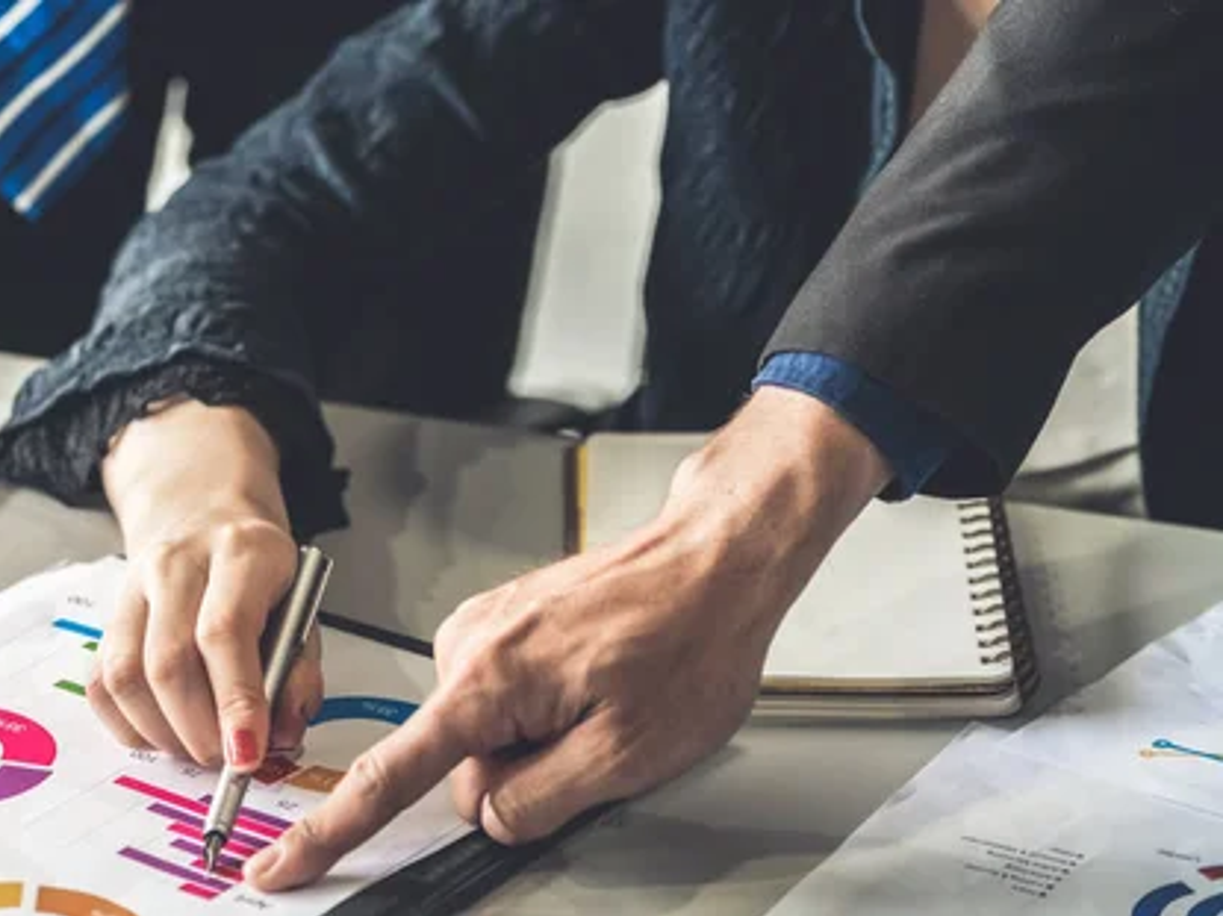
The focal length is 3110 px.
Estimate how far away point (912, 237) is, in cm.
115.2
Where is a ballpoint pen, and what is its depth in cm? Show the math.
Pixel: (275, 678)
Edge pixels: (204, 867), (319, 552)
Apparent size = sqrt((319 - 204)^2 + (867 - 552)^2) = 335 px
Actual size ≈ 12.6 cm
Depth = focal length * actual size / apparent size = 3110 * 12.6 / 335 = 117.0 cm
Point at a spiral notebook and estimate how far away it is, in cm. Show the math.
Pixel: (861, 599)
Edge pixels: (573, 475), (1032, 670)
Apparent size = sqrt((1032 - 573)^2 + (670 - 475)^2) = 499 px
Actual size ≈ 19.9 cm
Depth = focal length * actual size / apparent size = 3110 * 19.9 / 499 = 124.0 cm
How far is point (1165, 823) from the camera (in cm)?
111.6
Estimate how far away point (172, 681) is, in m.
1.14
